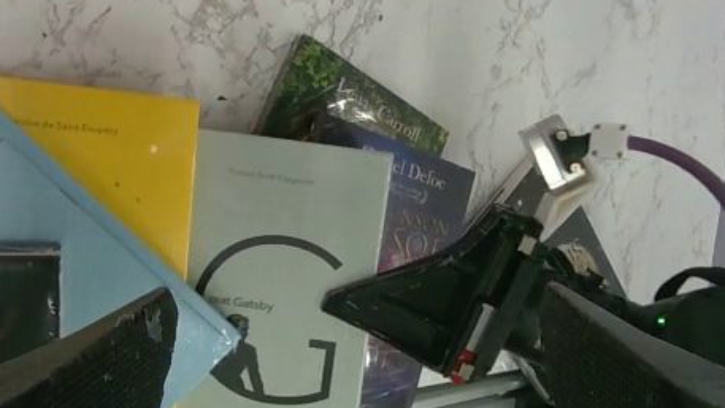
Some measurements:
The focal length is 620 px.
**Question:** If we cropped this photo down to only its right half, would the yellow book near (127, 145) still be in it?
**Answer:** no

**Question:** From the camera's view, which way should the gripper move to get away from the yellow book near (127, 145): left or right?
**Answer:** right

